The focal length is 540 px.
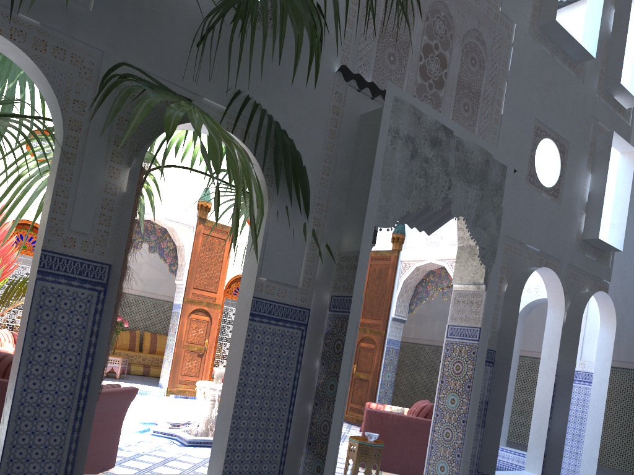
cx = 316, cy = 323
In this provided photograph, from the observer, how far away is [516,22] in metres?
4.08

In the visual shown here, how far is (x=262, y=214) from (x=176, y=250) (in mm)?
5617

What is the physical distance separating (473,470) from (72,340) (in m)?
3.04

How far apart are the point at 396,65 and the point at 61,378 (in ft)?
8.68

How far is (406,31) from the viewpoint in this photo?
340cm

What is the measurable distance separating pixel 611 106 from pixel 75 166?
4869 millimetres

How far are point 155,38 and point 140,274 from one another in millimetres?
7389

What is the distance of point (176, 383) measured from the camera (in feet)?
24.5

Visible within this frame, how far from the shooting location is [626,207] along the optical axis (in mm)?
5088

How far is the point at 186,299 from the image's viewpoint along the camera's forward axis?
7.46m

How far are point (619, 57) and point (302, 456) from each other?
458cm

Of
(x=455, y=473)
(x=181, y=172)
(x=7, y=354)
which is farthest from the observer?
(x=181, y=172)

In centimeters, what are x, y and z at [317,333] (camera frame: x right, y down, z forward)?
(0, 6, 314)

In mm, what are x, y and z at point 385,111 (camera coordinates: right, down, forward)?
(373, -1156, 2953)

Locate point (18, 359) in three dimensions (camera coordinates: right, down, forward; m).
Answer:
(-1.15, 0.14, 2.09)

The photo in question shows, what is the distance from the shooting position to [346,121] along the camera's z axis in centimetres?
317

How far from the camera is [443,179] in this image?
10.7ft

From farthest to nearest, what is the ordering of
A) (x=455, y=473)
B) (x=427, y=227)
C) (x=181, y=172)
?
1. (x=181, y=172)
2. (x=427, y=227)
3. (x=455, y=473)

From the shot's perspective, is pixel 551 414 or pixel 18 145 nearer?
pixel 18 145

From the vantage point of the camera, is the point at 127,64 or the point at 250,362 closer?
the point at 127,64

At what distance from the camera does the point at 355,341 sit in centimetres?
292

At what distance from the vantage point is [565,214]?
15.3ft

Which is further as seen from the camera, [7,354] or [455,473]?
[455,473]
